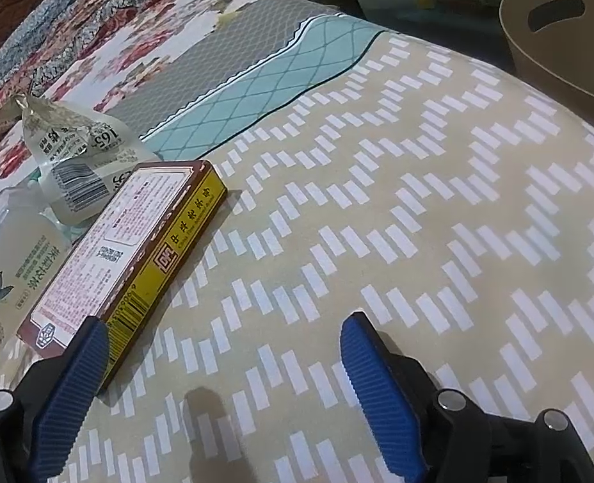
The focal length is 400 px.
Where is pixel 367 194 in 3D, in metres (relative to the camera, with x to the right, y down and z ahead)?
(0.030, -0.020, 0.165)

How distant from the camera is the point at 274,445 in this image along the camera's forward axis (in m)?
0.114

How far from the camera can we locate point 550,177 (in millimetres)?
130

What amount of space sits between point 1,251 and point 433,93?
0.248 m

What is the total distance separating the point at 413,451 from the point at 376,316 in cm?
6.3

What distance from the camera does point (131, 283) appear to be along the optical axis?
0.514 feet

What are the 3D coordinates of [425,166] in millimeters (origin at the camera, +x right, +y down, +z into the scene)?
(56, -31, 160)

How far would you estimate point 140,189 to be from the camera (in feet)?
0.635

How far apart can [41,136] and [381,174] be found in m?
0.211

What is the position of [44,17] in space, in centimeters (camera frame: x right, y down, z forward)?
(-120.8, -113.2, 143.4)

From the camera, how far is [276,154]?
0.208 m

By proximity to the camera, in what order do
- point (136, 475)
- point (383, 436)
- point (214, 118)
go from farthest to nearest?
point (214, 118)
point (136, 475)
point (383, 436)

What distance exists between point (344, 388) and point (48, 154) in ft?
0.731

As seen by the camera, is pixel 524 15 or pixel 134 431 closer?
pixel 134 431

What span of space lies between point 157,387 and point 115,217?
92mm

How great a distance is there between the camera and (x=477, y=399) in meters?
0.101

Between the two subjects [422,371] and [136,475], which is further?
[136,475]

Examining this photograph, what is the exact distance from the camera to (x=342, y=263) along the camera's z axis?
0.488 ft

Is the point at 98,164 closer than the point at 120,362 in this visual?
No

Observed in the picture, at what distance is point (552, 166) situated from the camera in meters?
0.131

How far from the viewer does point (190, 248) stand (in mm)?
183

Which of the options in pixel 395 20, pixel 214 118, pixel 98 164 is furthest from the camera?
pixel 395 20

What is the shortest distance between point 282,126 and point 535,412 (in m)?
0.192
